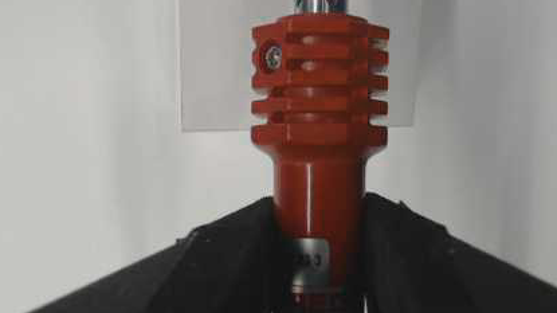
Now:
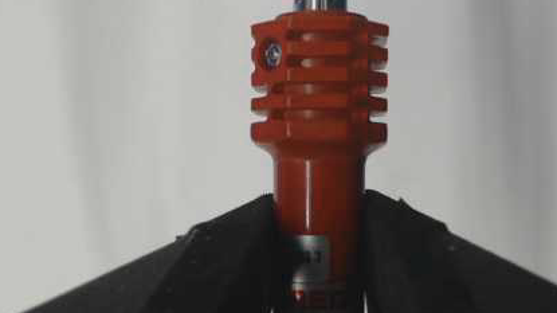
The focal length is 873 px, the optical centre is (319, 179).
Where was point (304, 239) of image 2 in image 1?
moved
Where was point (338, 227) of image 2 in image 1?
moved
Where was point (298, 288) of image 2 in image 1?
moved
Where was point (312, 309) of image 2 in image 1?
moved
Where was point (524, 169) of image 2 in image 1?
out of view
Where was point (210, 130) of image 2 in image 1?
out of view
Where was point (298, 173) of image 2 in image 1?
moved
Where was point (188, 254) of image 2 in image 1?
on the gripper
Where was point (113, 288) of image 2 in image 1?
on the gripper
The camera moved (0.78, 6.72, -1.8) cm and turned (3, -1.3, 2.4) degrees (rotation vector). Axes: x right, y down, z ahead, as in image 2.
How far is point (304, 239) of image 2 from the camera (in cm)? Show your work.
Same point in image 1: it moved, so can't triangulate
Depth ≈ 14.7 cm
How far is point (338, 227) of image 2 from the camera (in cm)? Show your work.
Same point in image 1: it moved, so can't triangulate
Depth ≈ 14.8 cm
